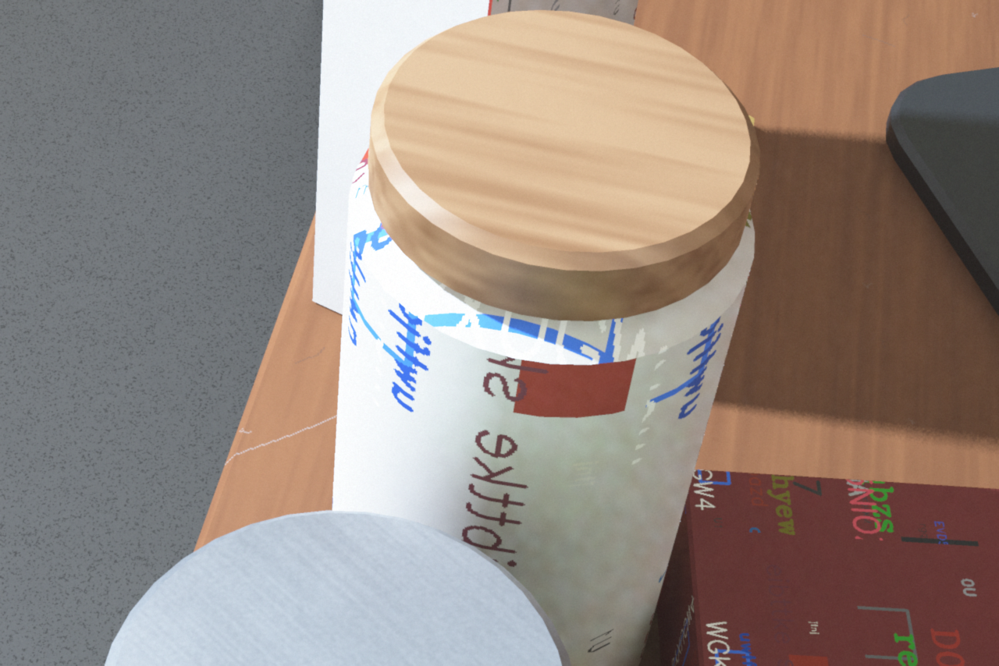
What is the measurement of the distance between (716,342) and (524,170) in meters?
0.045

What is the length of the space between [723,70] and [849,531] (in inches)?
7.95

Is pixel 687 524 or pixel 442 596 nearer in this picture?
pixel 442 596

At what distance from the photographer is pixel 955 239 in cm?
49.4

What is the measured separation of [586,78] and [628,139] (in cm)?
1.6

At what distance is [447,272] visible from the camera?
0.935 ft

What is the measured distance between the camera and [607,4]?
44.8cm

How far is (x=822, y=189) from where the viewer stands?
0.510m

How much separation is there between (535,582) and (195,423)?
3.019 feet

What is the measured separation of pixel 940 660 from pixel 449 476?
0.112 metres

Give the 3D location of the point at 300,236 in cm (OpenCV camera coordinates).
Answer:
(-14.7, -7.1, 135.8)

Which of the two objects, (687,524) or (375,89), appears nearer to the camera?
(687,524)

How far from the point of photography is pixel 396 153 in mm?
288

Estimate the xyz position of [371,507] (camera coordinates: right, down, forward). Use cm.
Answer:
(-2.3, 3.2, 33.5)

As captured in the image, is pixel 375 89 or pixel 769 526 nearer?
pixel 769 526

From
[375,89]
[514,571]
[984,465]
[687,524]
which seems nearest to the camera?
[514,571]

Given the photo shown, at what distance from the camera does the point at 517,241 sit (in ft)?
0.908

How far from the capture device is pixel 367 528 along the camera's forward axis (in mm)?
294

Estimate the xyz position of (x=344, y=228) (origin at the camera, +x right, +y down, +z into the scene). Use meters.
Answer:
(-0.037, -0.025, 0.437)

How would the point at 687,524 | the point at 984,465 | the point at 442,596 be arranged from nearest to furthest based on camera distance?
1. the point at 442,596
2. the point at 687,524
3. the point at 984,465

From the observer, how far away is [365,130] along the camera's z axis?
1.353 feet

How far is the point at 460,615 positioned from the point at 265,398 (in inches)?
6.47

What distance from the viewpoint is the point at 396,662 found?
0.909 feet
